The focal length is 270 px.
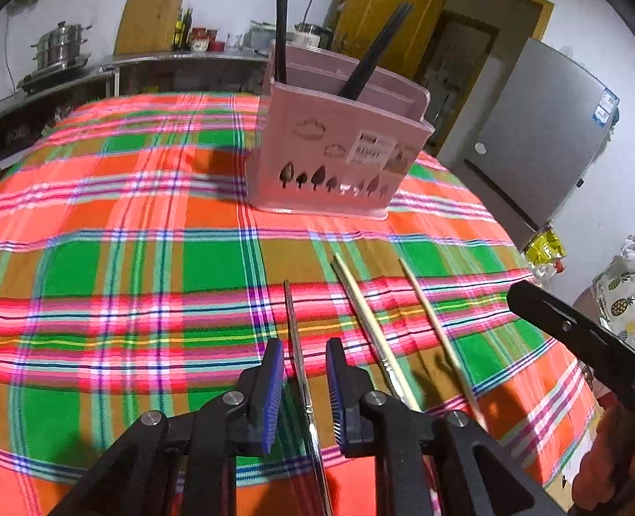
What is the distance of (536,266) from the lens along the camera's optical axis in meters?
1.010

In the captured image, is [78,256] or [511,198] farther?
[511,198]

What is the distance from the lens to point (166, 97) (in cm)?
40.8

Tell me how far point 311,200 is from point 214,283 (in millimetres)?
117

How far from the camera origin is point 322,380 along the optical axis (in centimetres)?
14.4

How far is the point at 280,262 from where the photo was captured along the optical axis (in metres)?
0.194

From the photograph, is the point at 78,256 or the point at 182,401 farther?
the point at 78,256

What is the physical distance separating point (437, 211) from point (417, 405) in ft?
0.851

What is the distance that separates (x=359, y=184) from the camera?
241 mm

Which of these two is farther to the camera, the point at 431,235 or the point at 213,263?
the point at 431,235

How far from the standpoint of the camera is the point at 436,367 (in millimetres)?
170

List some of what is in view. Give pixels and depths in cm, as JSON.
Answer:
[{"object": "plaid tablecloth", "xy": [133, 276], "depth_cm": 14.6}, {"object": "thin metal chopstick", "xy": [298, 356], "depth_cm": 15.1}, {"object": "pink holder", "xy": [336, 144], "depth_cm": 20.2}]

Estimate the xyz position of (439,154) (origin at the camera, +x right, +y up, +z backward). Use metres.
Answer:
(1.453, 1.245, -2.831)

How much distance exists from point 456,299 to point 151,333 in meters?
0.245

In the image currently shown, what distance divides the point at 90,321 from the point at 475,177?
4.407ft

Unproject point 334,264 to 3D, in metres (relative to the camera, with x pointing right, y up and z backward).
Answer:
(0.013, -0.005, -0.209)

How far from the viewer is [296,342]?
156 mm

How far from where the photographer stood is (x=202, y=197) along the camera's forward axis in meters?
0.214
